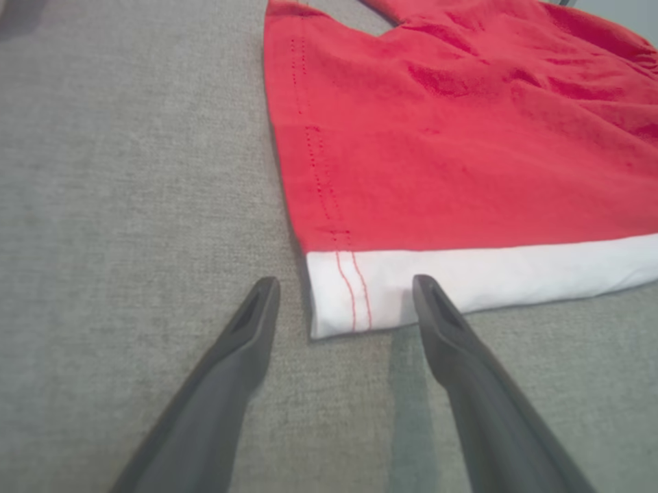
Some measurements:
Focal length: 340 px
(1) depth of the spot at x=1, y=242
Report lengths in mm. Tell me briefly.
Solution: From the lens, the spot at x=1, y=242 is about 92mm away.
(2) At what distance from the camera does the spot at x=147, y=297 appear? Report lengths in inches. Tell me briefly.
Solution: From the viewpoint of this photo, the spot at x=147, y=297 is 3.7in away.
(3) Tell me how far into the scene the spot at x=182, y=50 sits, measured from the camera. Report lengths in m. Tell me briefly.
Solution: The spot at x=182, y=50 is at a depth of 0.146m.
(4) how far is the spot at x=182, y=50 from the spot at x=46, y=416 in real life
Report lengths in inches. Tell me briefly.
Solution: Measured in 3D, the distance from the spot at x=46, y=416 to the spot at x=182, y=50 is 5.6in.
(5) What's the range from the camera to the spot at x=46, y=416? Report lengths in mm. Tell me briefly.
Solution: Relative to the camera, the spot at x=46, y=416 sits at a depth of 79mm.
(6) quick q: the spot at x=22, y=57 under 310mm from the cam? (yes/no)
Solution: Yes.
